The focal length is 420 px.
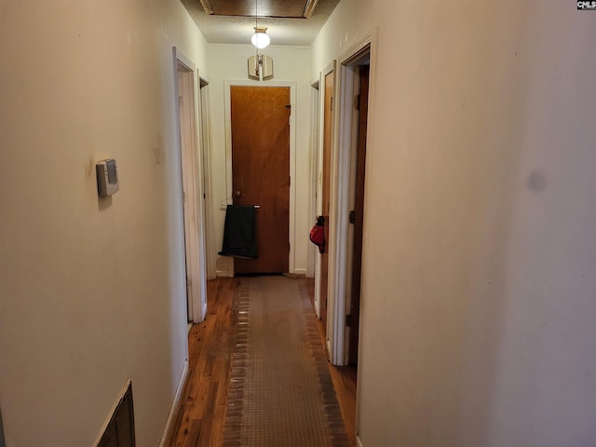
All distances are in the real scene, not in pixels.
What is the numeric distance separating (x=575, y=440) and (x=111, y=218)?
1.32m

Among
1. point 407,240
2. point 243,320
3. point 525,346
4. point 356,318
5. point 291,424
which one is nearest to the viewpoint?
point 525,346

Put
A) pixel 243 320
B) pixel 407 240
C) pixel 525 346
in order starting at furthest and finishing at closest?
pixel 243 320 > pixel 407 240 > pixel 525 346

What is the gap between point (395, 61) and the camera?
1.52 meters

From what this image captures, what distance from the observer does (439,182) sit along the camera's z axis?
1171 mm

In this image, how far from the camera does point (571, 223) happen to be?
0.71 metres

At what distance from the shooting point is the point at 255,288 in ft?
14.3

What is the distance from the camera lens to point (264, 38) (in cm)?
339

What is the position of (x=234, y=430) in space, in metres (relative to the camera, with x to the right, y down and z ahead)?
(-0.35, 1.14, 2.30)

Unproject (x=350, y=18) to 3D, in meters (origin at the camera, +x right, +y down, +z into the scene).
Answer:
(0.29, -1.12, 2.27)

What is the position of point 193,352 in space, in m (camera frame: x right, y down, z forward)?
(-0.78, 0.96, 3.10)

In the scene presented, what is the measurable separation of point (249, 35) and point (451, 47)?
2.97 metres

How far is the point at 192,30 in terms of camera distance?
3.09 metres

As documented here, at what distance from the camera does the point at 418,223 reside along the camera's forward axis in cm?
132

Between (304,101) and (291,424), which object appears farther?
(304,101)

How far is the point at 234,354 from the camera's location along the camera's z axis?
3.08 m

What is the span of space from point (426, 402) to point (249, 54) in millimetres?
3722

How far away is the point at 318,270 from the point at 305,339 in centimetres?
61

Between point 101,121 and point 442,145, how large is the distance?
1015 millimetres

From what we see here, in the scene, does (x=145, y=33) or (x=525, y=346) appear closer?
(x=525, y=346)

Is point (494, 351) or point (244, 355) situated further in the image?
point (244, 355)

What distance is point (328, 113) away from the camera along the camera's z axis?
121 inches

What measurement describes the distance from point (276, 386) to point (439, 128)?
2095mm
